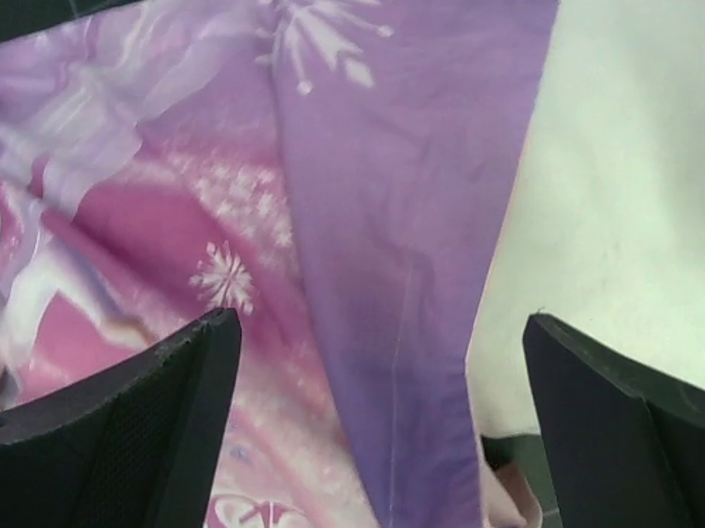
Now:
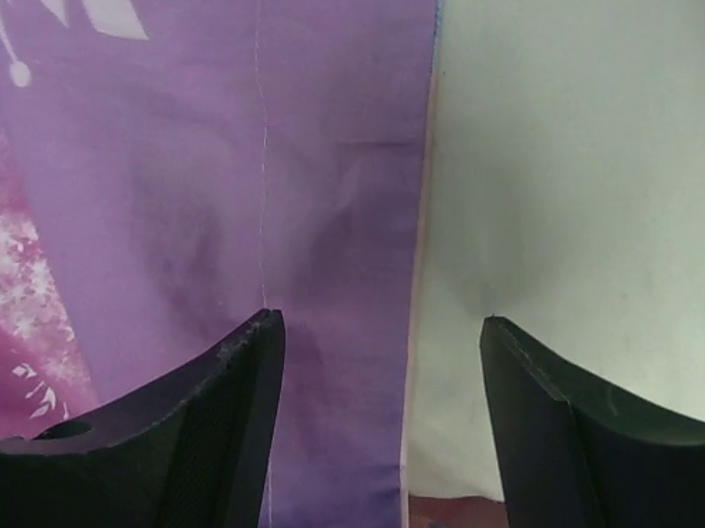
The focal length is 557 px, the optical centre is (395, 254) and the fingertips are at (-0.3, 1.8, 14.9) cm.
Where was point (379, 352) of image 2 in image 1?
[469, 276]
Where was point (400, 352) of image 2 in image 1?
[484, 276]
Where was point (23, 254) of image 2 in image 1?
[256, 188]
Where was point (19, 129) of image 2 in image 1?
[293, 113]
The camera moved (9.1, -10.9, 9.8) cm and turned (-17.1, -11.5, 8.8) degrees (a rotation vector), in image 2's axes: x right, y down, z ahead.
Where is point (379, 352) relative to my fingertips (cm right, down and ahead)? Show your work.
In image 1: (469, 276)
Lens distortion: small
With the camera's turn undone = (469, 276) rotated by (17.1, 11.5, -8.8) degrees = (582, 81)
Parallax in y = 81 − 352 = -271 px
Pixels from centre = 81 − 254 = -173 px
Depth = (focal length × move down − pixels from centre × move ahead) ÷ parallax = (557 × (-10.9) − (-173) × 9.8) ÷ (-271) = (-6071.3 − (-1695.4)) ÷ (-271) = -4375.9 ÷ (-271) = 16.1 cm
Right of the camera = (x − centre x) × depth ÷ focal length = (379 − 395) × 16.1 ÷ 557 = -0.5 cm
Down from the camera = (y − centre y) × depth ÷ focal length = (352 − 254) × 16.1 ÷ 557 = 2.8 cm
Offset = (right, down, depth) − fingertips = (-0.5, 2.8, 16.1) − (-0.3, 1.8, 14.9) = (-0.2, 1.0, 1.2) cm
Between the fingers? maybe
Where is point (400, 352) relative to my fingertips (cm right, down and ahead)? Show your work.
In image 1: (484, 276)
Lens distortion: small
With the camera's turn undone = (484, 276) rotated by (17.1, 11.5, -8.8) degrees = (599, 78)
Parallax in y = 78 − 352 = -274 px
Pixels from centre = 78 − 254 = -176 px
Depth = (focal length × move down − pixels from centre × move ahead) ÷ parallax = (557 × (-10.9) − (-176) × 9.8) ÷ (-274) = (-6071.3 − (-1724.8)) ÷ (-274) = -4346.5 ÷ (-274) = 15.9 cm
Right of the camera = (x − centre x) × depth ÷ focal length = (400 − 395) × 15.9 ÷ 557 = 0.1 cm
Down from the camera = (y − centre y) × depth ÷ focal length = (352 − 254) × 15.9 ÷ 557 = 2.8 cm
Offset = (right, down, depth) − fingertips = (0.1, 2.8, 15.9) − (-0.3, 1.8, 14.9) = (0.4, 1.0, 1.0) cm
Between the fingers? maybe
